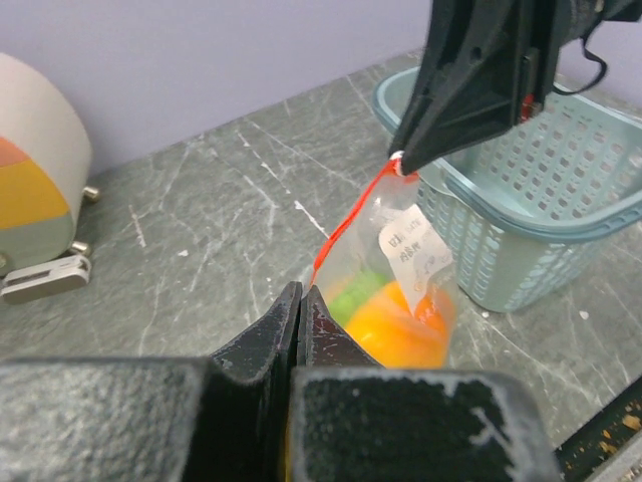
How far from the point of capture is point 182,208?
0.608 metres

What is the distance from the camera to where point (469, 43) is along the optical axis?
0.222m

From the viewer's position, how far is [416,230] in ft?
0.862

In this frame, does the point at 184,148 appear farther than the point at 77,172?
Yes

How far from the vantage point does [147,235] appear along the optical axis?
57.7cm

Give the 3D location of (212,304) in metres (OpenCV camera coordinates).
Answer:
(-0.134, 0.076, 0.487)

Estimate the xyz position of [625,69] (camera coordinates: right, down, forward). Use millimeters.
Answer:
(554, -315, 705)

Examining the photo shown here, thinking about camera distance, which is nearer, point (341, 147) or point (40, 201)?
point (40, 201)

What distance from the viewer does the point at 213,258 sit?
0.536m

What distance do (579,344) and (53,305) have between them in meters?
0.632

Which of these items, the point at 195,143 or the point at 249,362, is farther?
the point at 195,143

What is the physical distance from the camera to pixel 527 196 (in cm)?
52.2

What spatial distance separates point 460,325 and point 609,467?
0.562ft

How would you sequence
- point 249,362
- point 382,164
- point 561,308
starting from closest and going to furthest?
1. point 249,362
2. point 561,308
3. point 382,164

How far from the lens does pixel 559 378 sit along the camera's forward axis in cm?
39.1

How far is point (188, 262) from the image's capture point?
0.535m

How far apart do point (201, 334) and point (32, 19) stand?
0.472 meters

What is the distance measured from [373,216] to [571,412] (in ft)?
0.961

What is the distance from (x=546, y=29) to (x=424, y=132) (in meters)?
0.085

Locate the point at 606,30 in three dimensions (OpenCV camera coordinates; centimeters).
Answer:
(51.8, -38.5, 70.4)

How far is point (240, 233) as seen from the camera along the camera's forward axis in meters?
0.561

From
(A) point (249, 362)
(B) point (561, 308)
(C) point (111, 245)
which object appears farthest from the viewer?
(C) point (111, 245)

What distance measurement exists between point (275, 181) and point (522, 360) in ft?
1.385
